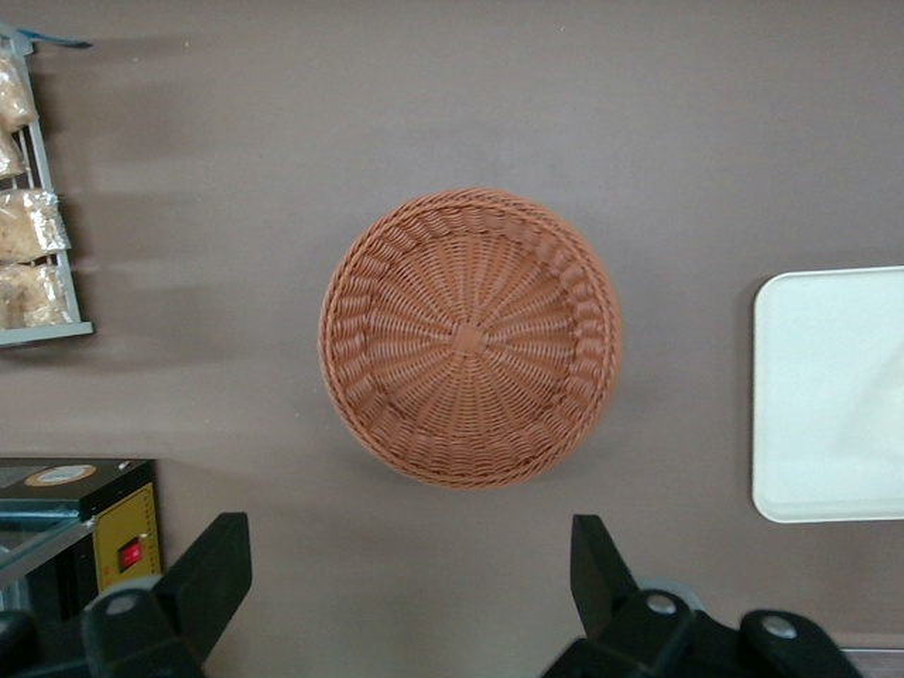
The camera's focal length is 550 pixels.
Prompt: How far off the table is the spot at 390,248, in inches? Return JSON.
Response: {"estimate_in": 1.2}

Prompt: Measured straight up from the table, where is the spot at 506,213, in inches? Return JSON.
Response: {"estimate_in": 2.1}

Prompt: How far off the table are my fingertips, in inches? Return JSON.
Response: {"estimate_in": 16.9}

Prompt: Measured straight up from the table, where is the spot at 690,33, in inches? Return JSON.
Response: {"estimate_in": 0.0}

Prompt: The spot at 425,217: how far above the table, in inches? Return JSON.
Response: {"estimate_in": 1.7}

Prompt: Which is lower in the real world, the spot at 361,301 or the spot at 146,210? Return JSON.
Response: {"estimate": "spot at 146,210"}

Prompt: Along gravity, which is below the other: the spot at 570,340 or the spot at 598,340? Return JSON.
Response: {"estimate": "spot at 570,340"}

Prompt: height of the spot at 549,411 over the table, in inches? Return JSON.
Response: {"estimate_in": 0.9}

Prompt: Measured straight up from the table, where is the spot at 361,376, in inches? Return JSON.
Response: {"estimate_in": 0.9}

